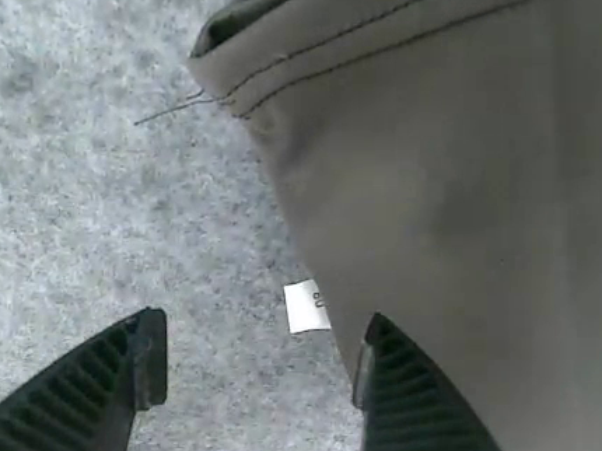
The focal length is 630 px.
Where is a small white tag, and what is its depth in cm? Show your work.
Position in the image: (305, 310)
Opposite edges: (302, 282), (310, 329)
Apparent span = sqrt((310 - 302)^2 + (329 - 282)^2) = 48 px
Physical span ≈ 1.4 cm
Distance from the camera = focal length * physical span / apparent span = 630 * 1.4 / 48 = 18.4 cm
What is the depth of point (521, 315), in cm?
15.0
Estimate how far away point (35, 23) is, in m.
0.157
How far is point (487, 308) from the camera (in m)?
0.151
